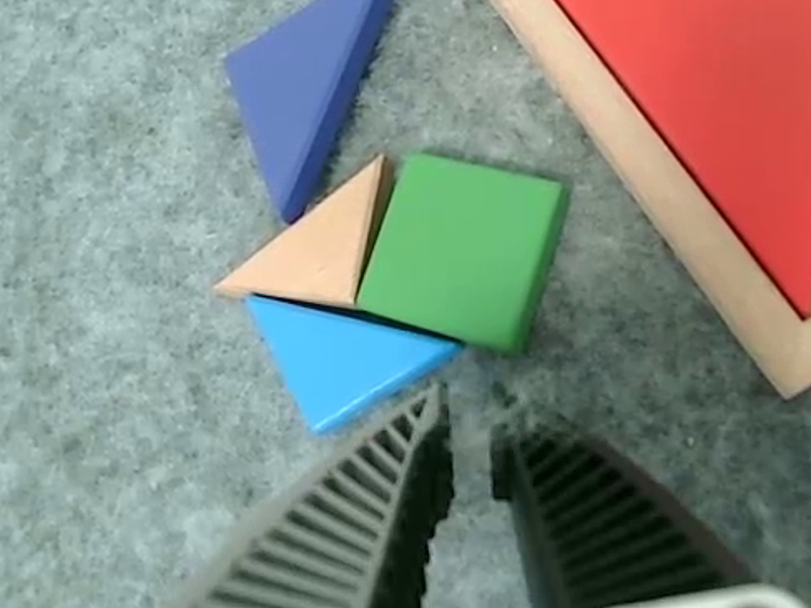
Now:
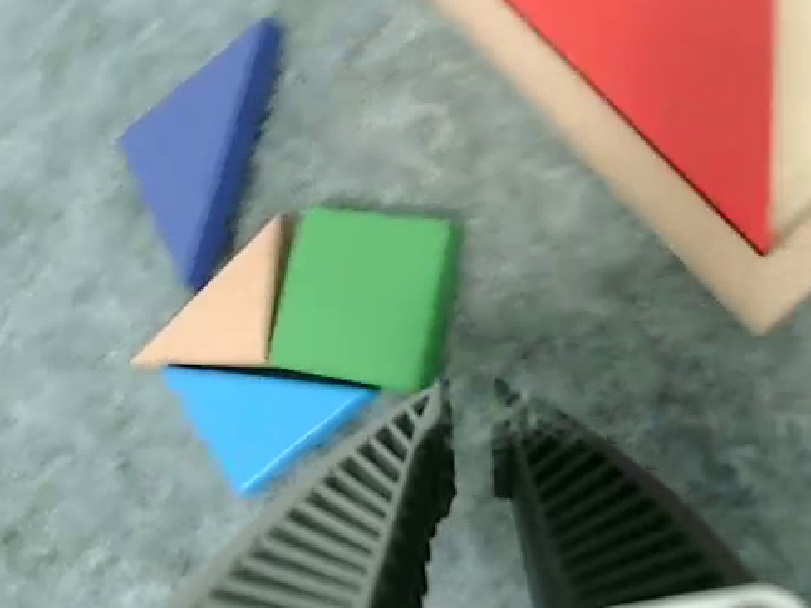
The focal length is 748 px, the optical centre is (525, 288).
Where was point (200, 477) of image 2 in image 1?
[271, 410]
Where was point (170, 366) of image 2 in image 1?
[253, 295]
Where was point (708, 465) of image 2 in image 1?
[801, 469]
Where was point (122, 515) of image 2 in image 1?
[188, 438]
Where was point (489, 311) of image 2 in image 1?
[586, 281]
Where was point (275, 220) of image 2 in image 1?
[376, 161]
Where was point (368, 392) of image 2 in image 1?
[454, 347]
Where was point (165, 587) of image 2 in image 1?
[229, 514]
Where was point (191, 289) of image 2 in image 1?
[283, 222]
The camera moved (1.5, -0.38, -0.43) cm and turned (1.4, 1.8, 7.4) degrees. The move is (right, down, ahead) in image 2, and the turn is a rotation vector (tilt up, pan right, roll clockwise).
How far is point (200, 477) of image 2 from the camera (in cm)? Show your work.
Same point in image 1: (271, 410)
Lens distortion: small
Corrected for the turn = (271, 410) rotated by (-1.4, -1.8, -7.4) degrees = (263, 464)
Parallax in x = 263 - 200 = 63 px
Pixels from centre = 263 - 525 = -262 px
Depth = (focal length * move right - pixels from centre * move ahead) / parallax = (748 * 1.5 - (-262) * (-0.43)) / 63 = (1122 - 112.66) / 63 = 1009.34 / 63 = 16.0 cm
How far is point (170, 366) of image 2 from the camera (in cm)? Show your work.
Same point in image 1: (253, 295)
Lens distortion: small
Corrected for the turn = (253, 295) rotated by (-1.4, -1.8, -7.4) degrees = (230, 350)
Parallax in x = 230 - 170 = 60 px
Pixels from centre = 230 - 525 = -295 px
Depth = (focal length * move right - pixels from centre * move ahead) / parallax = (748 * 1.5 - (-295) * (-0.43)) / 60 = (1122 - 126.85) / 60 = 995.15 / 60 = 16.6 cm
